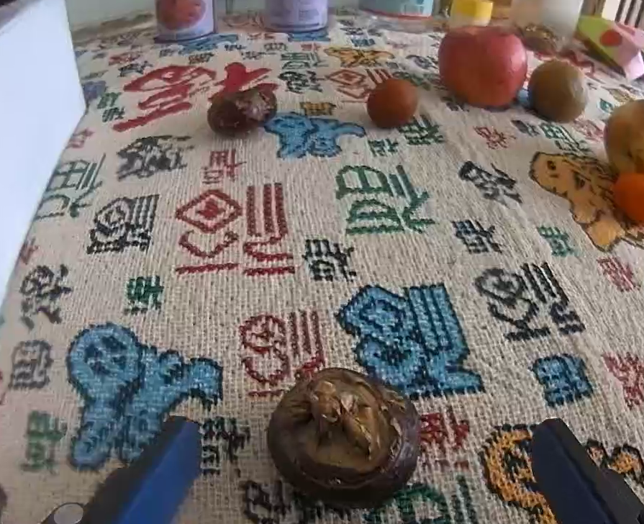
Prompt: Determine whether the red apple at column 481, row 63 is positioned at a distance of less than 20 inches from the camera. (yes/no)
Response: Yes

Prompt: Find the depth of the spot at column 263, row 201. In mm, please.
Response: 209 millimeters

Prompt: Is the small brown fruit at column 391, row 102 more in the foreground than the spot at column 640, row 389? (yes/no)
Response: No

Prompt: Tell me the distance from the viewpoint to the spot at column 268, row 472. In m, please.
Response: 0.120 meters

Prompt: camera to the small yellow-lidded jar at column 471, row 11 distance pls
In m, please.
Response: 0.414 meters

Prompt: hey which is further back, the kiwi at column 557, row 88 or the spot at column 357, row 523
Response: The kiwi at column 557, row 88

